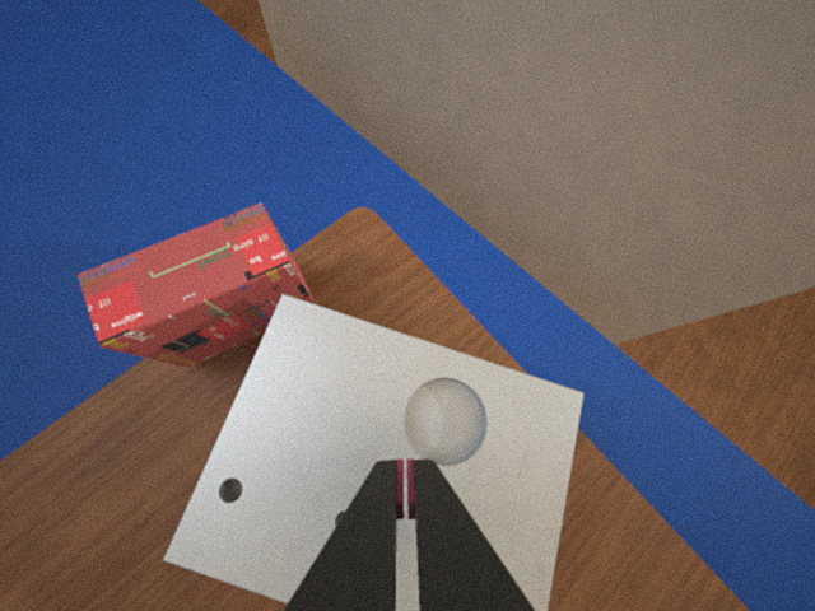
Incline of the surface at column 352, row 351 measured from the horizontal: 0 degrees
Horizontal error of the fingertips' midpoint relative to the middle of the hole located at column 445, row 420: 2.5 centimeters
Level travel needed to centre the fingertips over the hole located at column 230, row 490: 7.2 centimeters
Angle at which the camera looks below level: 73 degrees
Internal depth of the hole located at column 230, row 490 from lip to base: 1.1 centimeters
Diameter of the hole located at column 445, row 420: 3.9 centimeters
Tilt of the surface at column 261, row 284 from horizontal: 89 degrees
